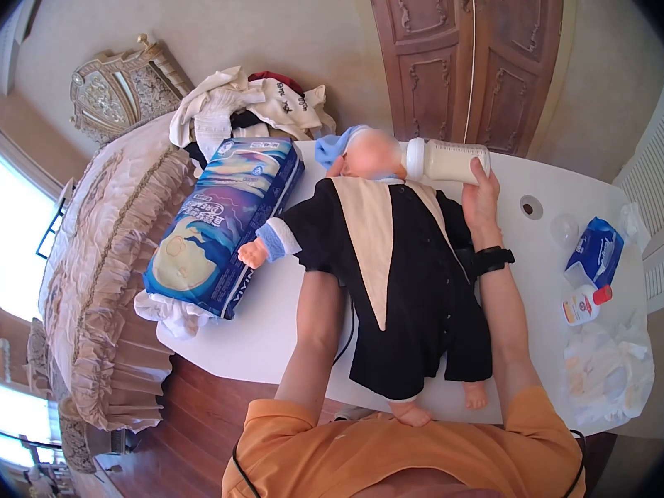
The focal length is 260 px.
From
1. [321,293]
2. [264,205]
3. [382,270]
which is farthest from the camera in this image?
[264,205]

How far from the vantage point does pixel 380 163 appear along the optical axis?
0.404 meters

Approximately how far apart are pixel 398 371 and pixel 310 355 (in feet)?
0.390

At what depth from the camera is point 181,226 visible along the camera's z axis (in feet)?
1.351

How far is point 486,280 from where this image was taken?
0.332 m

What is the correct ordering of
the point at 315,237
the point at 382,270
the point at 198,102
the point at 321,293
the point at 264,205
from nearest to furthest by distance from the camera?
the point at 382,270
the point at 315,237
the point at 321,293
the point at 264,205
the point at 198,102

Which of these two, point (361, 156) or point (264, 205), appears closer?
point (361, 156)

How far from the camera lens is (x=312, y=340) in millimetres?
353

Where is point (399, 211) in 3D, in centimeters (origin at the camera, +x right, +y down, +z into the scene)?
(9.5, -5.3, 34.9)

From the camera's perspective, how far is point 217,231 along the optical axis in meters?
0.413

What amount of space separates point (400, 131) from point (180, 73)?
1369 mm

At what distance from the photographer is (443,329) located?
0.302 meters

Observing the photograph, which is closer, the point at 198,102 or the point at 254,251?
the point at 254,251

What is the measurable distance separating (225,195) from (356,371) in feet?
1.259

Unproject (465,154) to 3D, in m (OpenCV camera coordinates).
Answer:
(0.199, -0.140, 0.326)

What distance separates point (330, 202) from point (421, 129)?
117.0 centimetres

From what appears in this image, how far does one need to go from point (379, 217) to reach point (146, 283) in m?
0.411

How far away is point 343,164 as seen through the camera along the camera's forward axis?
0.421 m

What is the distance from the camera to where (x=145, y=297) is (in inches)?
14.73

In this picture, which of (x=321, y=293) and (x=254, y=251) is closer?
(x=254, y=251)

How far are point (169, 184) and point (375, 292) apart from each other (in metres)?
1.301

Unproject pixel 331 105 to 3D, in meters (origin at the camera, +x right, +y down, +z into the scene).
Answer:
(0.000, -0.798, 1.269)

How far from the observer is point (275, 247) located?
1.098 feet
